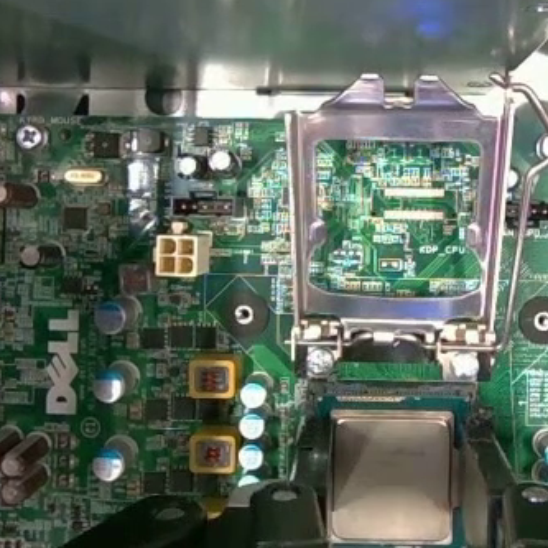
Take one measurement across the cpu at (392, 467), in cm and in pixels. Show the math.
Physical span ≈ 3.2 cm
Opposite edges: (391, 545), (394, 410)
Apparent span = sqrt((394 - 391)^2 + (545 - 410)^2) = 135 px
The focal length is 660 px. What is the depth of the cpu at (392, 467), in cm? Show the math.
Depth = focal length * physical span / apparent span = 660 * 3.2 / 135 = 15.6 cm
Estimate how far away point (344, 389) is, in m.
0.16
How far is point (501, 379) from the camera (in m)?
0.16
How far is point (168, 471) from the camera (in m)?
0.16
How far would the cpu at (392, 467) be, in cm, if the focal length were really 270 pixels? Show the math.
Depth = focal length * physical span / apparent span = 270 * 3.2 / 135 = 6.4 cm
